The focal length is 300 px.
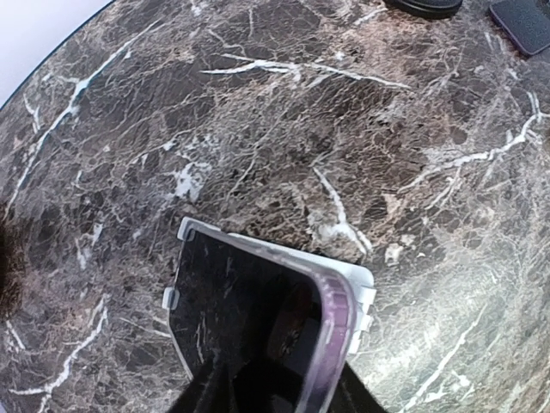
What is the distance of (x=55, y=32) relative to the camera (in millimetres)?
246

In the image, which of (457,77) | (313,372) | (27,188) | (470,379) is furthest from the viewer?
(27,188)

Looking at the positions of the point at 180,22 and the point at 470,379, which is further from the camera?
the point at 180,22

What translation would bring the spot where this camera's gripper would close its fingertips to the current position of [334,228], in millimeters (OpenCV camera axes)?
(44, -40, 110)

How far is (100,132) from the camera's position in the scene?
22.7cm

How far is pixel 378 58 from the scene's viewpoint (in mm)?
212

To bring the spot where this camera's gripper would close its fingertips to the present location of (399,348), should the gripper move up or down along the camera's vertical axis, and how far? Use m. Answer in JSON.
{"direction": "down", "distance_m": 0.051}

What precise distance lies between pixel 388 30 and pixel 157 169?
9.08 inches

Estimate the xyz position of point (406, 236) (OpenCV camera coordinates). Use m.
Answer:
(0.100, 0.021, 0.196)

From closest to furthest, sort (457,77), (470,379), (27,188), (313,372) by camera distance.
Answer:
(313,372) < (470,379) < (457,77) < (27,188)

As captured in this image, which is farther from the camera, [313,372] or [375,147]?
[375,147]

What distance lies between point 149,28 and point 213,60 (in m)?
0.087

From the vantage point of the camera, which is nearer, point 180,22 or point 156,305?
point 156,305

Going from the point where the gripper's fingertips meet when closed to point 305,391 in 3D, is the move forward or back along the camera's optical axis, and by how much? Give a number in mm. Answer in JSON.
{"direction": "back", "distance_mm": 28}

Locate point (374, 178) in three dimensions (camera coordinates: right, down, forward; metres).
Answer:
(0.077, -0.021, 0.203)

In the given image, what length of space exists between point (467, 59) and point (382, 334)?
0.819 ft

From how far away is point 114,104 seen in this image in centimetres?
22.9

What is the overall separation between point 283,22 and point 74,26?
255 millimetres

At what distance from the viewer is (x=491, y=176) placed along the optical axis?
0.635 ft

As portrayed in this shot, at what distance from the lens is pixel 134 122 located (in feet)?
0.737

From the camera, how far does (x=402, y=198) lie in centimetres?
19.9

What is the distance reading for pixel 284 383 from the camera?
0.071m

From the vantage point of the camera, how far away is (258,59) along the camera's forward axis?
0.220 m

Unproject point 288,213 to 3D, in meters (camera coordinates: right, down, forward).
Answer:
(0.014, 0.004, 0.206)

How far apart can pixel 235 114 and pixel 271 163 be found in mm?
48

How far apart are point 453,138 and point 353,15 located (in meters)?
0.138

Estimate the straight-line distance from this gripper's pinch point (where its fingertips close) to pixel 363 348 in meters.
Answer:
0.129
